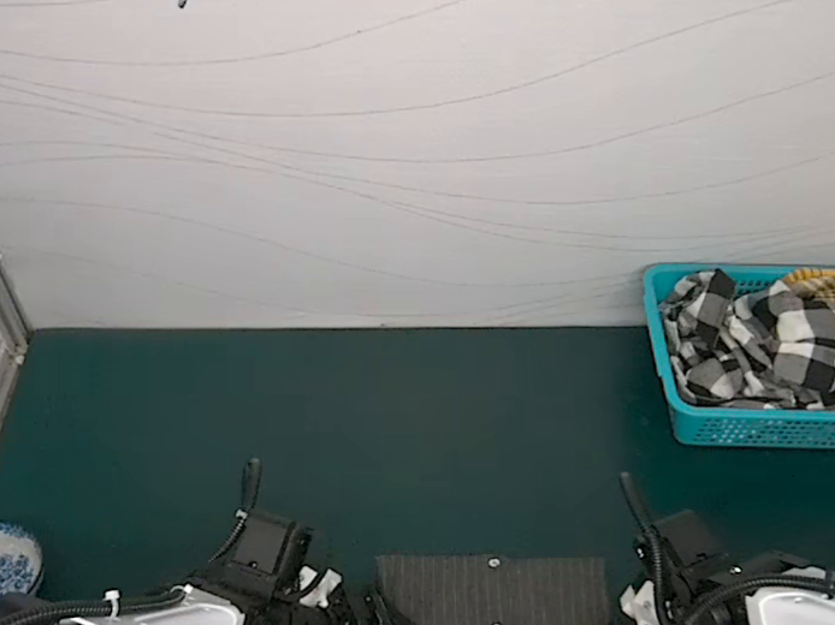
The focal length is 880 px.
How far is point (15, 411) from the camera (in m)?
1.16
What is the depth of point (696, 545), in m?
0.76
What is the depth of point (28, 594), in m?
0.52
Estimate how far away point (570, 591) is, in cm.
94.9
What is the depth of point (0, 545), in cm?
97.5
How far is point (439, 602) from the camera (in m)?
0.94
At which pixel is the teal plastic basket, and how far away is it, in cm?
(694, 426), 107.0 cm
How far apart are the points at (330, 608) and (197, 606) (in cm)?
21.5
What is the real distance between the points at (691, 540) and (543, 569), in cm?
23.6
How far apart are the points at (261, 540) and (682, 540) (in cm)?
36.8
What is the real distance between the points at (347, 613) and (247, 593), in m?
0.10
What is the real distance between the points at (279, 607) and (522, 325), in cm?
61.8
